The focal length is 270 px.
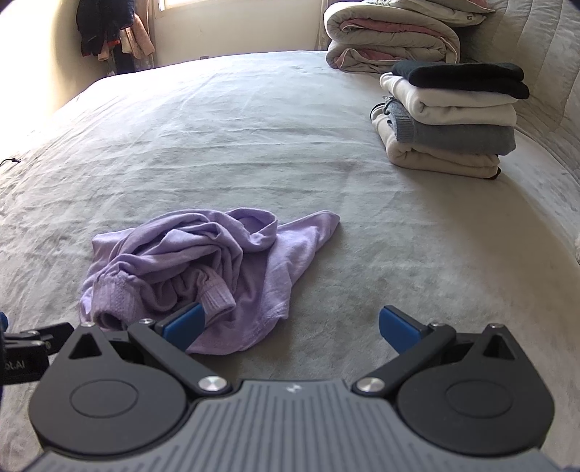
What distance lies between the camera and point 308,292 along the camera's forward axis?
0.216m

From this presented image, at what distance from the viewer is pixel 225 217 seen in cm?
20.4

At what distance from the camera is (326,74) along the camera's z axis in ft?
2.396

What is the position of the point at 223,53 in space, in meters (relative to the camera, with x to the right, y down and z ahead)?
(-0.611, -1.681, 1.930)

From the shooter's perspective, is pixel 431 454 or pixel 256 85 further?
pixel 256 85

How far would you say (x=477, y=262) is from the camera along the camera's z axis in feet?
0.749

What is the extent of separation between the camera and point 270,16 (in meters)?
1.699

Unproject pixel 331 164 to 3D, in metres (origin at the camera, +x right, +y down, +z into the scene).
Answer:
(0.054, -0.104, 0.352)

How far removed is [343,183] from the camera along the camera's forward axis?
1.053ft

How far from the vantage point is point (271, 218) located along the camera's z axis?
23.9 cm

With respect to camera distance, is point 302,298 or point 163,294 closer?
point 163,294

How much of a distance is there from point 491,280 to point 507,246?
0.070 meters

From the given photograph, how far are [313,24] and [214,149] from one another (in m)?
2.188

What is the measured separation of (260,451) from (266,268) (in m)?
0.176

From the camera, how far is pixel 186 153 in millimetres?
388

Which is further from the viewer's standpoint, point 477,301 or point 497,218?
point 497,218

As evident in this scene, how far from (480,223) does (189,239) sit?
311 millimetres
